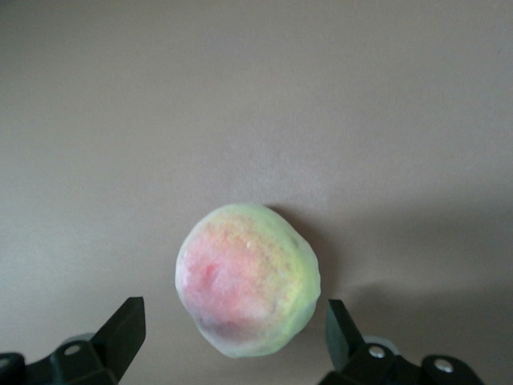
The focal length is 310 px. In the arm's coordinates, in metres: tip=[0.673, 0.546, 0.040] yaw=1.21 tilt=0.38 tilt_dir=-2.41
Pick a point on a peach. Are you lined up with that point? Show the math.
Peach: at (248, 280)
Going straight down, the gripper lands at: (238, 306)
Gap right in the picture ~ 0.013 m
Gap up in the picture ~ 0.018 m
Picture right, in the arm's axes = (cos(yaw), sin(yaw)) = (cos(1.21), sin(1.21)) = (0.353, 0.936)
Picture up, in the arm's axes = (-sin(yaw), cos(yaw)) = (-0.936, 0.353)
Move = gap right * picture right + gap up * picture up = 0.013 * (0.353, 0.936) + 0.018 * (-0.936, 0.353) = (-0.012, 0.019) m
New position = tip + move = (0.673, 0.546) + (-0.012, 0.019) = (0.661, 0.565) m
Length of the move = sqrt((-0.012)**2 + 0.019**2) = 0.022 m
Lined up (within 0.02 m)? 0.022 >= 0.02, so no
